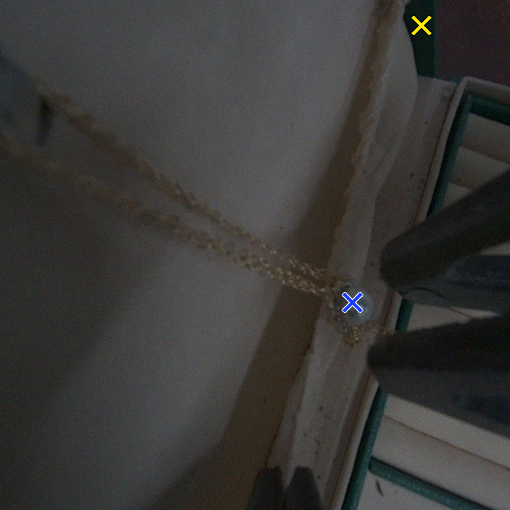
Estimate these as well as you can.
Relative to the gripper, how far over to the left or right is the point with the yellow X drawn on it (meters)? Should be 0.053 m right.
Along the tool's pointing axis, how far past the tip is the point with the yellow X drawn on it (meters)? Roughly 0.103 m ahead of the tips.
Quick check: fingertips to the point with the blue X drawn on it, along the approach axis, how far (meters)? 0.027 m or so.
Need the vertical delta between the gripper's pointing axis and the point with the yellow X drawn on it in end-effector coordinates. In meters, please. Approximately 0.110 m up.
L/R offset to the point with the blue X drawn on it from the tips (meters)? I'd say 0.020 m right.
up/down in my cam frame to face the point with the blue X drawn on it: Up, in its own frame.
